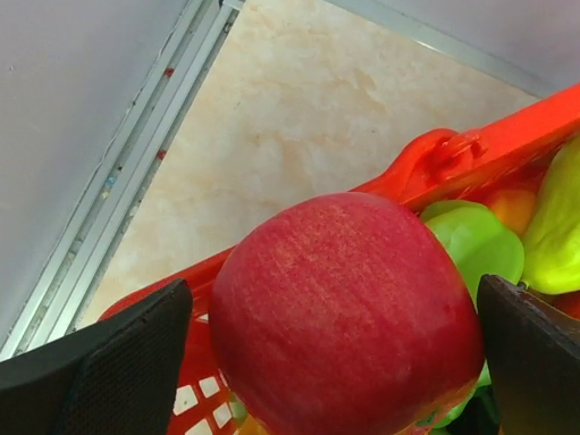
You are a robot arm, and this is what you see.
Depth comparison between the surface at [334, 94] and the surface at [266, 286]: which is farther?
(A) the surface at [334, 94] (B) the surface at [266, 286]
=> (A) the surface at [334, 94]
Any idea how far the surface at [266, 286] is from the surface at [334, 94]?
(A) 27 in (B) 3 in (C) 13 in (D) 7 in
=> (C) 13 in
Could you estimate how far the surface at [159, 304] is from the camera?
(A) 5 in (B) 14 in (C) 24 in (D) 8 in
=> (A) 5 in
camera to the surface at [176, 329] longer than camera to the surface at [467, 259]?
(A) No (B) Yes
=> (A) No
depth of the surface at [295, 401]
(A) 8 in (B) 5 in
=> (B) 5 in
